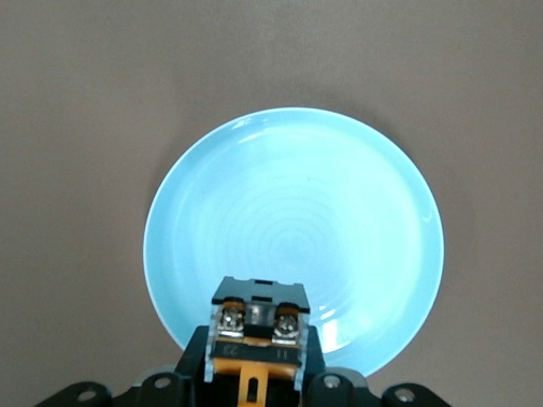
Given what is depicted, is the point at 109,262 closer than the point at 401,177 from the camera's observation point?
No

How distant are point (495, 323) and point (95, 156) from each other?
29.0 cm

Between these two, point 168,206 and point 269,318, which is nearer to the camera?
point 269,318

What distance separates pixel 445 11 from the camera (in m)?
0.248

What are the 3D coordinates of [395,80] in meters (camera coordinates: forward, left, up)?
(0.255, -0.076, 0.076)

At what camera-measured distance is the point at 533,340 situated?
285 mm

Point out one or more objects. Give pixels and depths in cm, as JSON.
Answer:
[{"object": "plate", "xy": [289, 203], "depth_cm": 26.4}, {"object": "switch", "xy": [257, 337], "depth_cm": 11.5}]

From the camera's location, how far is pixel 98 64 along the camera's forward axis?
0.256m

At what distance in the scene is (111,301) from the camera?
0.283m

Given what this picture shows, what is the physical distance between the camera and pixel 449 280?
278 millimetres

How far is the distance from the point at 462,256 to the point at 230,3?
21.8 cm

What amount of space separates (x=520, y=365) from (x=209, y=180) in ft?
0.831

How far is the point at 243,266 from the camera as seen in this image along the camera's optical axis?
27.2cm

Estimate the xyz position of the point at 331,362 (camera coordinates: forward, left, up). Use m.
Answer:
(0.277, -0.040, -0.107)

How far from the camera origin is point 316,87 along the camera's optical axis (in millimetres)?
257

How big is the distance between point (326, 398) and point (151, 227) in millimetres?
175

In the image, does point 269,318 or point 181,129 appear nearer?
point 269,318

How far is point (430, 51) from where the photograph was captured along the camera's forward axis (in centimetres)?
25.2
